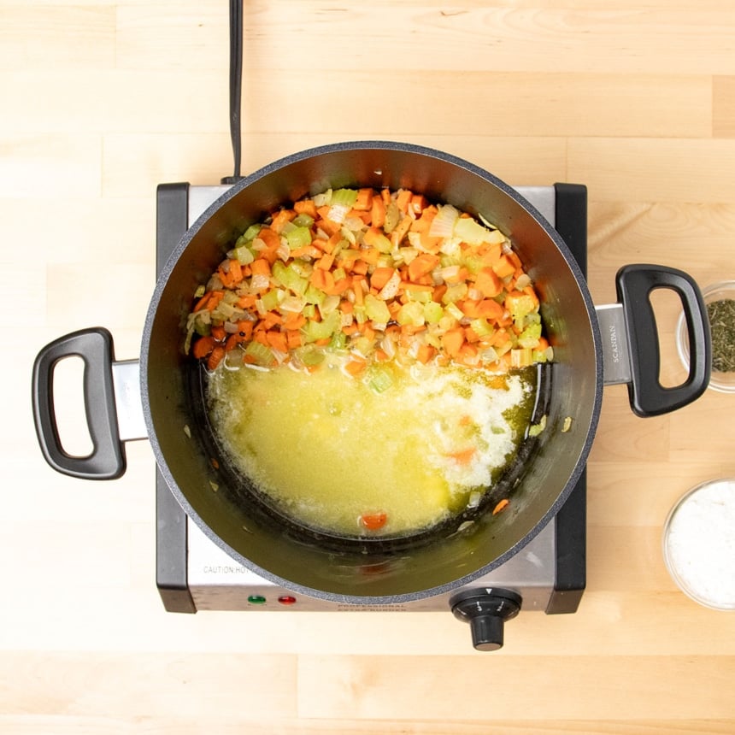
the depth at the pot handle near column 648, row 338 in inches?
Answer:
approx. 23.9 inches
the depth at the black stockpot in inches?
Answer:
approx. 25.4 inches
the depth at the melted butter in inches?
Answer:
approx. 25.7 inches
